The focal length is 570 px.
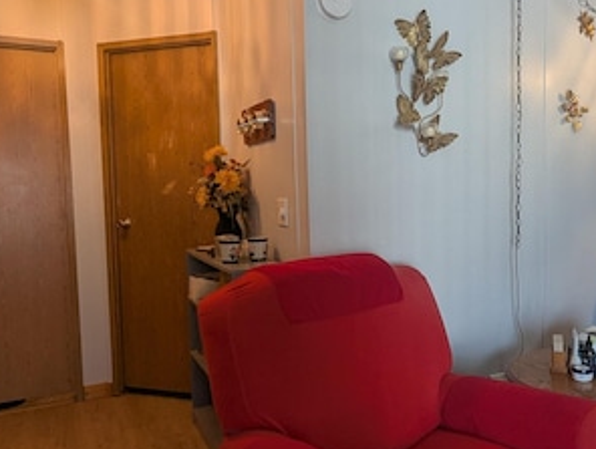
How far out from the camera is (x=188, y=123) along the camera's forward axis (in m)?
3.33

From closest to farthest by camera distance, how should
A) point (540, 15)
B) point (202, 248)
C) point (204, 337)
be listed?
point (204, 337), point (540, 15), point (202, 248)

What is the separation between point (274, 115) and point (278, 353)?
3.61ft

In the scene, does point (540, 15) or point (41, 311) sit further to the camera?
point (41, 311)

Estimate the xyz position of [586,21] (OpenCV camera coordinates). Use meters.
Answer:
(1.42, -0.99, 2.62)

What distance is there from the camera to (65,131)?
349 cm

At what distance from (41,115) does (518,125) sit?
2.66m

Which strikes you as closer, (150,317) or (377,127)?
(377,127)

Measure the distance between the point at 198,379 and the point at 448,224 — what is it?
4.98ft

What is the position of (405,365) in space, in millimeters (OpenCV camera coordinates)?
(337, 430, 1706)

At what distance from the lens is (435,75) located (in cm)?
221

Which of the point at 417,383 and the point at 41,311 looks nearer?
the point at 417,383

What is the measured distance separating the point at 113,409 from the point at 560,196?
2732 mm

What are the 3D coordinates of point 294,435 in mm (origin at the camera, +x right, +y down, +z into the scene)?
(1, 552, 1493)

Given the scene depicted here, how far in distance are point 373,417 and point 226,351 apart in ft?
1.49

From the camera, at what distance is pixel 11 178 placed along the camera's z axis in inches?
135

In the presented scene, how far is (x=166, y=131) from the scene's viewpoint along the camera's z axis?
3.38 m

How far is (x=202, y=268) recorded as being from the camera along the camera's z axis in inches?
116

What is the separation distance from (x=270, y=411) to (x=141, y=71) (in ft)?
8.20

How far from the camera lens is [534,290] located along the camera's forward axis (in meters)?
2.56

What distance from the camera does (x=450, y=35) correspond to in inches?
89.2

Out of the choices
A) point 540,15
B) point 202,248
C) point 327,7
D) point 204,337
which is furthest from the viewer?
point 202,248

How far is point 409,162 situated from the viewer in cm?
222
